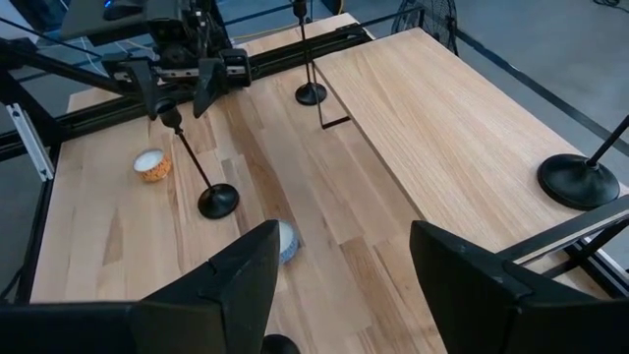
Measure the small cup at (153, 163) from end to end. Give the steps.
Physical span ~ 5.8 cm
Edge pixels: (139, 176), (164, 154)
Span in pixels = sqrt((164 - 139)**2 + (176 - 154)**2) = 33 px
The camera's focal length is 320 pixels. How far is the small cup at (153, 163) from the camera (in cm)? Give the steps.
Depth = focal length * physical span / span in pixels = 320 * 5.8 / 33 = 56.2 cm
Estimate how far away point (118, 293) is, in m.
0.46
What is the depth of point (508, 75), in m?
2.02
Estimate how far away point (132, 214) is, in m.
0.55
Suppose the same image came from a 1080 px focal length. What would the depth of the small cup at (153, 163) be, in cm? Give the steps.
Depth = focal length * physical span / span in pixels = 1080 * 5.8 / 33 = 189.8 cm
